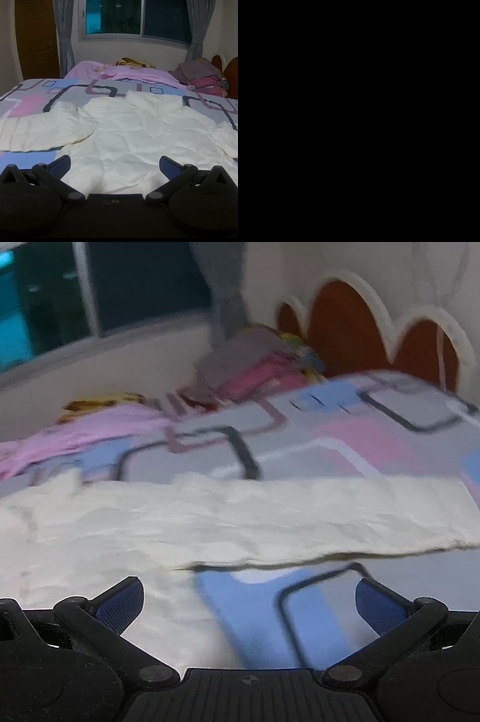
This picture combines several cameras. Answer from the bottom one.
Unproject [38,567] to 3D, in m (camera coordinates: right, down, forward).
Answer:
(-0.267, 0.108, 0.356)

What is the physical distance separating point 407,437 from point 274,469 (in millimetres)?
254

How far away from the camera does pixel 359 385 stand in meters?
0.751

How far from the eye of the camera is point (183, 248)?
1566mm

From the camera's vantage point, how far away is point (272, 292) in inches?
71.07

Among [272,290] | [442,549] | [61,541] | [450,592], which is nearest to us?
[450,592]

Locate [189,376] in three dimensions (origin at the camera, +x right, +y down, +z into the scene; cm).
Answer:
(-31.8, -66.0, 192.2)

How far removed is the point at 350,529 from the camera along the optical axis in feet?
1.143

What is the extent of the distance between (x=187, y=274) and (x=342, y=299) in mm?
993

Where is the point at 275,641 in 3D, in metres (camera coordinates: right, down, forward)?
(0.031, 0.141, 0.259)

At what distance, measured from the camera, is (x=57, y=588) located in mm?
318

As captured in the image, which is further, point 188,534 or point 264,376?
point 264,376

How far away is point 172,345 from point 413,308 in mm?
1381

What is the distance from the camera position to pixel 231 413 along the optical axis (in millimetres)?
712

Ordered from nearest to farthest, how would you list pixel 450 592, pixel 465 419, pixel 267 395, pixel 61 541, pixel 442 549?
pixel 450 592 < pixel 442 549 < pixel 61 541 < pixel 465 419 < pixel 267 395

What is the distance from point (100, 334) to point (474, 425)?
190.8 cm

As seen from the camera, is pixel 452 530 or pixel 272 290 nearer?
pixel 452 530

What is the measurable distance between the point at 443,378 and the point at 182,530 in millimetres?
983

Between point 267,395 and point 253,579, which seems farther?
point 267,395

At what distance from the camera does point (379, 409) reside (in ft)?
2.072

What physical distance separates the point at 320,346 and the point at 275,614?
1531 mm

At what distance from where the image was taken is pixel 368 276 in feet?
3.625

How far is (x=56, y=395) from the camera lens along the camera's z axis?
5.499ft
